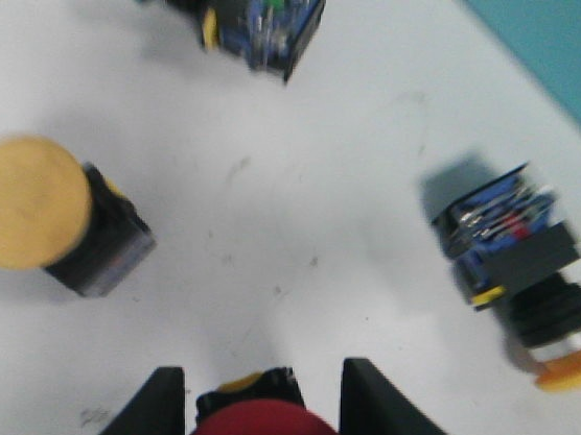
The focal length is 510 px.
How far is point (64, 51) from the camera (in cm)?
22.7
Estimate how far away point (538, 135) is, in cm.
22.0
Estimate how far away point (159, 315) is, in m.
0.209
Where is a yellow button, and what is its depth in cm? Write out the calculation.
Pixel: (23, 208)
Opposite edges: (24, 137), (24, 268)
Apparent span = 268 - 137 = 131 px
True span ~ 3.6 cm
Distance = focal length * true span / apparent span = 510 * 3.6 / 131 = 14.0 cm
